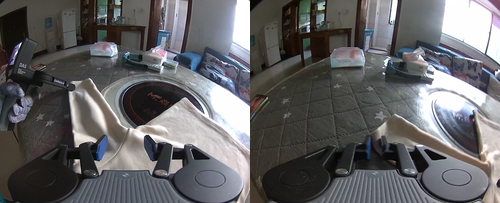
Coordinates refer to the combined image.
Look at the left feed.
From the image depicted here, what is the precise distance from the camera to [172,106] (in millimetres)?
280

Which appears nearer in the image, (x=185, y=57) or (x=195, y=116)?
(x=195, y=116)

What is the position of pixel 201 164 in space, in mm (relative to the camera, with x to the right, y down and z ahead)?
(45, 36, 53)

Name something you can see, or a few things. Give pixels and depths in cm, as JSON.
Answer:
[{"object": "cream garment", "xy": [182, 126], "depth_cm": 23.9}, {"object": "black cooktop", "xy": [158, 99], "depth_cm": 31.6}]

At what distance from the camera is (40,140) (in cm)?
18.7

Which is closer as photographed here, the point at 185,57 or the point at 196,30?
the point at 185,57

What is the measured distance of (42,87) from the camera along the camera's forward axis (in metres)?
0.34

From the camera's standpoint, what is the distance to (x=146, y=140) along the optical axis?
119 mm

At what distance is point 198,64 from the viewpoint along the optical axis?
1417 millimetres

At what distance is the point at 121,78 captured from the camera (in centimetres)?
39.3

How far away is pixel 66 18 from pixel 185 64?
3.89m

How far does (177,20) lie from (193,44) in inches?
106.92

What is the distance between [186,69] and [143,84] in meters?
0.30

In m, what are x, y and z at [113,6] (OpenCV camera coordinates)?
(-0.303, -2.644, 2.577)

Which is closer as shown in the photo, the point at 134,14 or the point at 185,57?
the point at 185,57

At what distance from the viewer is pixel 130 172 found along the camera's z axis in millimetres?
53

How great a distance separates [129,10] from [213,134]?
2988 millimetres

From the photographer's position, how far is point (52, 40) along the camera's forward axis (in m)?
3.28
